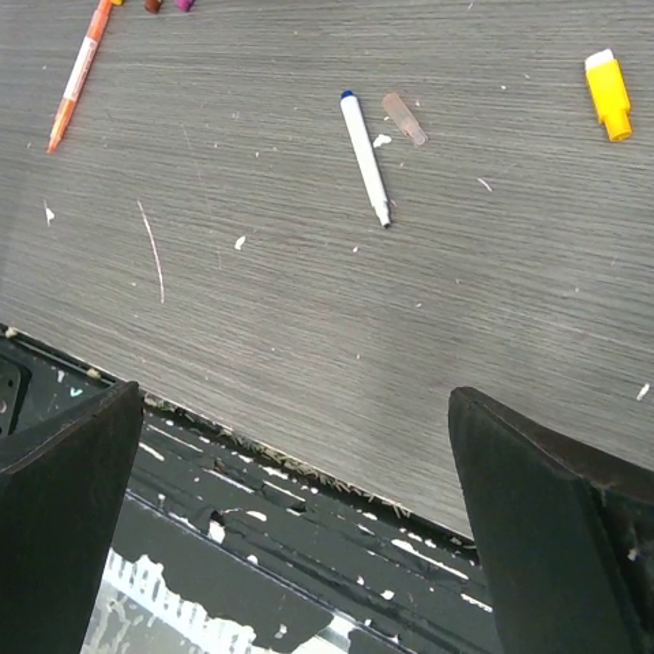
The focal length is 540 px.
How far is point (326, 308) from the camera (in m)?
0.313
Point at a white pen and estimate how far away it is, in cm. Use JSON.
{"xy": [352, 109], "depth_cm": 30.4}
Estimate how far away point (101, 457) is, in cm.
12.2
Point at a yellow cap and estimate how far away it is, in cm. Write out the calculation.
Position in the image: (605, 82)
Edges: (597, 53), (621, 139)
Span in the image = √((621 - 597)² + (139 - 53)²) = 89 px
True span ≈ 4.2 cm
Depth = focal length × true span / span in the image = 540 × 4.2 / 89 = 25.5 cm
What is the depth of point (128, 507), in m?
0.371
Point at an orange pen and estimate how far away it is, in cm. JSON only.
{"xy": [97, 34], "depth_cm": 41.0}
